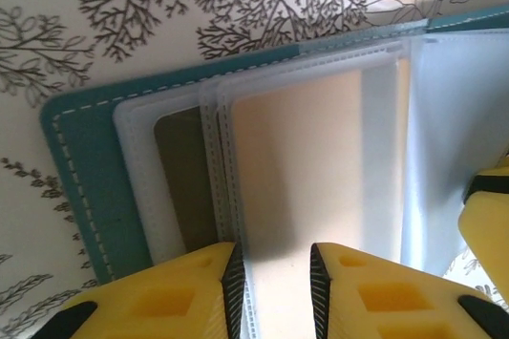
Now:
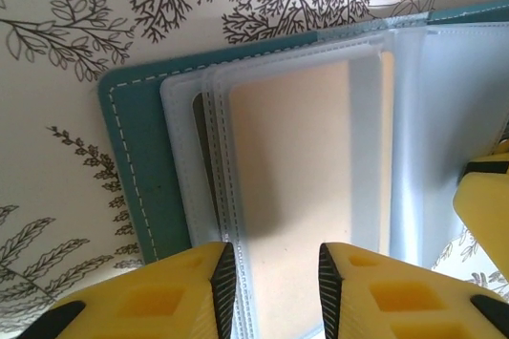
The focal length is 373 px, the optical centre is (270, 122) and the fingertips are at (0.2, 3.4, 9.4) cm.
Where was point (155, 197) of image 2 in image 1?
[114, 230]
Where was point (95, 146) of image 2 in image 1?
[53, 177]
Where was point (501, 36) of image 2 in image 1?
out of view
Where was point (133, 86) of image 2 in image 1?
[82, 112]
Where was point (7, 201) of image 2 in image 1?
out of view
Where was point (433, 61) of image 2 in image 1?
[436, 74]
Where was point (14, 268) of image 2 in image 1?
out of view
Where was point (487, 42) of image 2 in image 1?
[498, 51]
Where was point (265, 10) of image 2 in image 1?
[246, 21]
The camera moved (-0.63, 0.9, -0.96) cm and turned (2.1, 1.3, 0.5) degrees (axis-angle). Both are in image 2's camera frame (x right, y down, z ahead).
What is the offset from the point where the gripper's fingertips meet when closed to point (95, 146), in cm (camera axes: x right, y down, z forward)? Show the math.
Match in image 1: (53, 177)
Lens distortion: small
Corrected for the turn = (53, 177) rotated by (-2.1, -1.3, -0.5) degrees = (41, 194)
Disparity in x = 41 − 95 = -54 px
Pixels from centre = 41 − 270 = -229 px
Depth = (focal length × move right − pixels from centre × move ahead) / disparity = (373 × (-0.63) − (-229) × (-0.96)) / (-54) = (-234.99 − 219.84) / (-54) = -454.83 / (-54) = 8.4 cm
Right of the camera = (x − centre x) × depth / focal length = (95 − 270) × 8.4 / 373 = -3.9 cm
Down from the camera = (y − centre y) × depth / focal length = (146 − 122) × 8.4 / 373 = 0.5 cm
Offset = (right, down, depth) − fingertips = (-3.9, 0.5, 8.4) − (0.2, 3.4, 9.4) = (-4.1, -2.9, -1.0) cm
If I closed now, would that point be between the fingertips? no
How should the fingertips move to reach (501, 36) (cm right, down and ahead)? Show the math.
Match in image 1: out of view, so can't triangulate
Estimated depth ≈ 12.7 cm
Right of the camera ≈ 8.0 cm
Down from the camera ≈ -3.0 cm
Offset = (right, down, depth) − fingertips = (8.0, -3.0, 12.7) − (0.2, 3.4, 9.4) = (7.8, -6.4, 3.3) cm
If I closed now, would that point be between the fingertips? no
